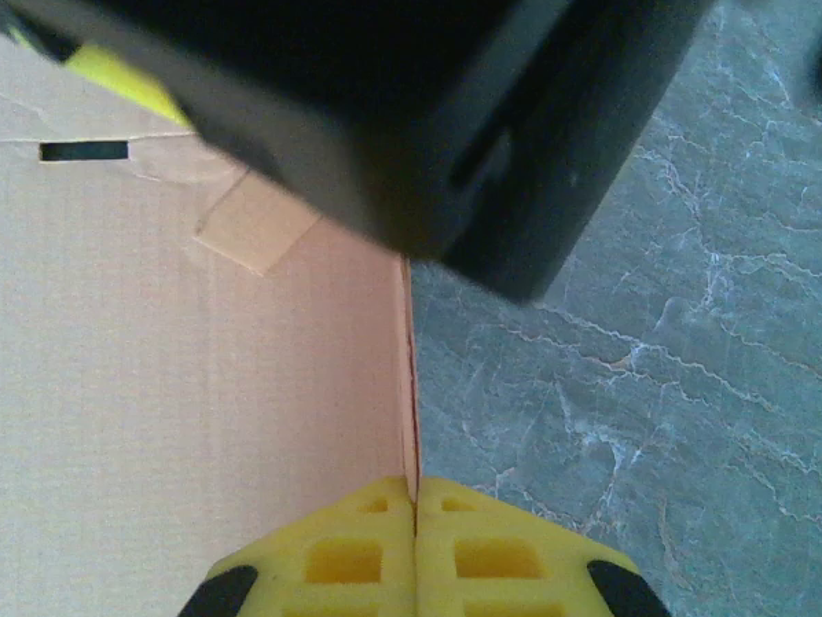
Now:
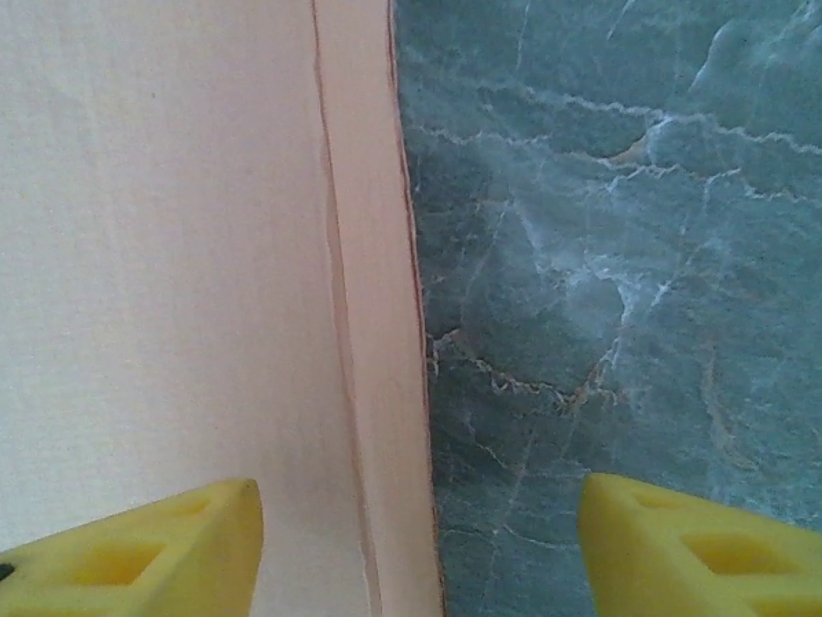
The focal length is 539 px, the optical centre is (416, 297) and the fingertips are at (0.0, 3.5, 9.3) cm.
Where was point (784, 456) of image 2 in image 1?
[706, 580]
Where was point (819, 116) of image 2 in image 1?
[716, 356]
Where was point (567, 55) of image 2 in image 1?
[592, 299]
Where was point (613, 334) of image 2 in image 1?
[608, 481]
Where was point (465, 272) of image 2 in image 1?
[522, 427]
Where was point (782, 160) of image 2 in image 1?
[700, 379]
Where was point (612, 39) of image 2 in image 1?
[614, 294]
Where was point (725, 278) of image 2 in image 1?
[671, 449]
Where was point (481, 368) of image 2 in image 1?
[526, 498]
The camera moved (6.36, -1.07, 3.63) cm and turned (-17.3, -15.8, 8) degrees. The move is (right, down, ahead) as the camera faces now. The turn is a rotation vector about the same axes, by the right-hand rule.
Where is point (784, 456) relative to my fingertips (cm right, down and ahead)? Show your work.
Same point in image 1: (706, 580)
Lens distortion: small
Corrected for the turn = (706, 580) rotated by (17.3, 15.8, -8) degrees = (923, 377)
Shift in x = 923 - 784 = 139 px
Pixels from centre = 923 - 416 = 507 px
Depth = (focal length × move right - pixels from centre × move ahead) / shift = (539 × 6.36 - 507 × 3.63) / 139 = (3428.04 - 1840.41) / 139 = 1587.63 / 139 = 11.4 cm
Right of the camera = (x - centre x) × depth / focal length = (784 - 416) × 11.4 / 539 = 7.8 cm
Down from the camera = (y - centre y) × depth / focal length = (456 - 297) × 11.4 / 539 = 3.4 cm
From the fingertips = (right, down, depth) - fingertips = (7.8, 3.4, 11.4) - (0.0, 3.5, 9.3) = (7.8, -0.1, 2.1) cm
Is that point where the fingertips would close? no
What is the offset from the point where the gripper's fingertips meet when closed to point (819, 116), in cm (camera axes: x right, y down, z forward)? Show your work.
Same point in image 1: (716, 356)
Lens distortion: small
Corrected for the turn = (716, 356) rotated by (17.3, 15.8, -8) degrees = (961, 119)
Shift in x = 961 - 819 = 142 px
Pixels from centre = 961 - 416 = 545 px
Depth = (focal length × move right - pixels from centre × move ahead) / shift = (539 × 6.36 - 545 × 3.63) / 142 = (3428.04 - 1978.35) / 142 = 1449.69 / 142 = 10.2 cm
Right of the camera = (x - centre x) × depth / focal length = (819 - 416) × 10.2 / 539 = 7.6 cm
Down from the camera = (y - centre y) × depth / focal length = (116 - 297) × 10.2 / 539 = -3.4 cm
From the fingertips = (right, down, depth) - fingertips = (7.6, -3.4, 10.2) - (0.0, 3.5, 9.3) = (7.6, -6.9, 0.9) cm
Is that point where the fingertips would close? no
